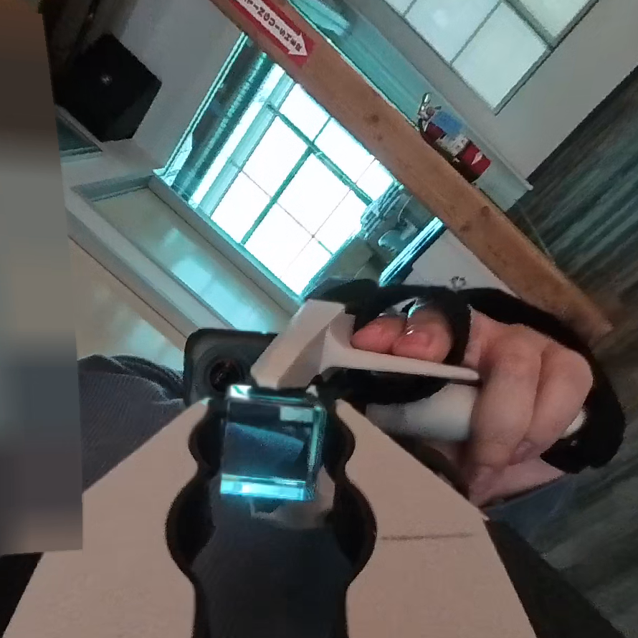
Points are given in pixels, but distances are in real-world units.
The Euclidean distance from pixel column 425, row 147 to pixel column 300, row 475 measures 2.64 m.
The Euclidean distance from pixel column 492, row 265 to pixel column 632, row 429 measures 0.97 m.
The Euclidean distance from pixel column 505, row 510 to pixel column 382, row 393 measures 0.10 m.
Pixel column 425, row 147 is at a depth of 2.65 m.
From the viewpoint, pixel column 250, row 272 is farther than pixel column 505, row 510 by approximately 3.95 m.
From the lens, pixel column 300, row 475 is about 0.13 m away.
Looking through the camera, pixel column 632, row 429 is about 2.01 m away.
